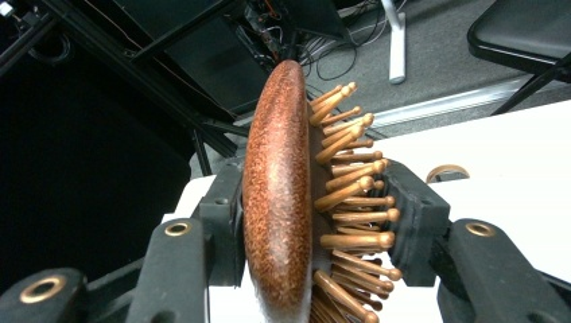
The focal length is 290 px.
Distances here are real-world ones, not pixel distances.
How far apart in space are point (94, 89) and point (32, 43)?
0.266 m

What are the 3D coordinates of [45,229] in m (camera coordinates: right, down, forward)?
(-0.884, 0.252, 1.070)

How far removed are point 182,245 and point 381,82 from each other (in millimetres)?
1509

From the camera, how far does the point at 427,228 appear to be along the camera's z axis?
0.074m

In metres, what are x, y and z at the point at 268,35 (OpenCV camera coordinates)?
(-0.102, -0.786, 1.829)

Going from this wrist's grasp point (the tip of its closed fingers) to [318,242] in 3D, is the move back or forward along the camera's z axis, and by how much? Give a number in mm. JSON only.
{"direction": "back", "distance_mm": 31}

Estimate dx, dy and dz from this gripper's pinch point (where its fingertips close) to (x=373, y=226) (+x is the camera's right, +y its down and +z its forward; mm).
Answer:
(18, 13, -24)

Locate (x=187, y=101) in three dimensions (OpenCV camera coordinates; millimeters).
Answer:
(-519, -318, 1562)

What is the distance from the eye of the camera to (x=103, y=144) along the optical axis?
130.0 centimetres

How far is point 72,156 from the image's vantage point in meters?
1.179

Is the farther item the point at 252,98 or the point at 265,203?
the point at 252,98

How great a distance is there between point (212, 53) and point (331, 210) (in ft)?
5.171

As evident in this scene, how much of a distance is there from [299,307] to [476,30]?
89.0 cm

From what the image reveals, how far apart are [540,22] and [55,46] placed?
1584 mm

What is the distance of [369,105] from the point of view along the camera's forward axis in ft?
4.588

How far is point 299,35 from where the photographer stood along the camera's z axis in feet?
6.550

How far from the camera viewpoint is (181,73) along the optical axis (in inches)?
58.34

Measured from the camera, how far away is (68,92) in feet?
3.915

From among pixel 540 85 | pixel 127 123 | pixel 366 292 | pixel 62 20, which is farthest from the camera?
pixel 127 123

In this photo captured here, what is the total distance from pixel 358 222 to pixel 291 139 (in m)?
0.035

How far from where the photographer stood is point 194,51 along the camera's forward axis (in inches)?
58.36

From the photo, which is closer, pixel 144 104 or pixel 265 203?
pixel 265 203

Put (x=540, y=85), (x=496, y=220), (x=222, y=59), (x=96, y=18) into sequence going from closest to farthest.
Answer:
1. (x=496, y=220)
2. (x=540, y=85)
3. (x=96, y=18)
4. (x=222, y=59)

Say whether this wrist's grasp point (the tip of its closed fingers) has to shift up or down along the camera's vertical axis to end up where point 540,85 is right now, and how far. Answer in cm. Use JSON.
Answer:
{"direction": "up", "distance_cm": 17.0}

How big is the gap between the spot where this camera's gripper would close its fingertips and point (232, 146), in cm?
170.4

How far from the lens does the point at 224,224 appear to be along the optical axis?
0.073m

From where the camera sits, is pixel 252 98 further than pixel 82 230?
Yes
